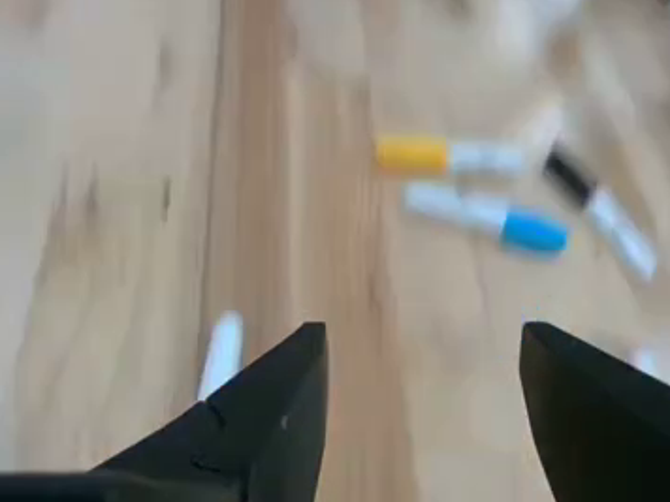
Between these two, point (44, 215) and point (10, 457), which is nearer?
point (10, 457)

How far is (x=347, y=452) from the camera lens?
20.9 cm

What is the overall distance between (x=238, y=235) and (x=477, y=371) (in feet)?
0.362

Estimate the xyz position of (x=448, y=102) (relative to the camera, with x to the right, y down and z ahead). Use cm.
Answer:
(6.5, -8.4, 34.0)

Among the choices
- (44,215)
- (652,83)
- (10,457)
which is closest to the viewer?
(10,457)

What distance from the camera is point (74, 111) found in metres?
0.252

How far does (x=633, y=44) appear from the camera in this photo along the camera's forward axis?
0.466 meters

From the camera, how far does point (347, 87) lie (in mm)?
318

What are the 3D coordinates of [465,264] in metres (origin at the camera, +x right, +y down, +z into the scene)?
(0.060, 0.006, 0.276)

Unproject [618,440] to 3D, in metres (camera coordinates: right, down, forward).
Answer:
(0.034, 0.023, 0.072)

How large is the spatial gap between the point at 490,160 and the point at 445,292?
0.296ft

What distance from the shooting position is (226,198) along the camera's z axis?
0.253 m

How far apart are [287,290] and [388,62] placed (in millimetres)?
168

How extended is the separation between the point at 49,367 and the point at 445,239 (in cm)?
16.9

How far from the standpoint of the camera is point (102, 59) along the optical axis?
0.894 feet

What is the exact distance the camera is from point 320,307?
238mm

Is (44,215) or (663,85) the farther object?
(663,85)

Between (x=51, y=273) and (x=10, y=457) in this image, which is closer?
(x=10, y=457)

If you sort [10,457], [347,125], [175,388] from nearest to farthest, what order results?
[10,457]
[175,388]
[347,125]

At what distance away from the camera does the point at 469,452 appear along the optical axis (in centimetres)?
22.3

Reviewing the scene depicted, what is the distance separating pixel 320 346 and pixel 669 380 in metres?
0.247

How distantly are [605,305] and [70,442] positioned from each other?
9.35 inches

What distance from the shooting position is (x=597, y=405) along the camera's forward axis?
0.250 ft
